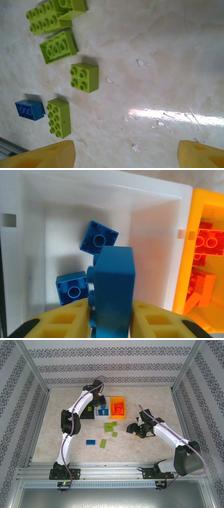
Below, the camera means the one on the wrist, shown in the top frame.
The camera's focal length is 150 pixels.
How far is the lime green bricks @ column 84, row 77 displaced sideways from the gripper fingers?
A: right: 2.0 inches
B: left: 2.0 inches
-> B
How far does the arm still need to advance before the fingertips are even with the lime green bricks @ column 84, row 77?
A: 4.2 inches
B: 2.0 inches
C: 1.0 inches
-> A
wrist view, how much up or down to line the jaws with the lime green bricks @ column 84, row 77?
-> Up: 0.2 inches
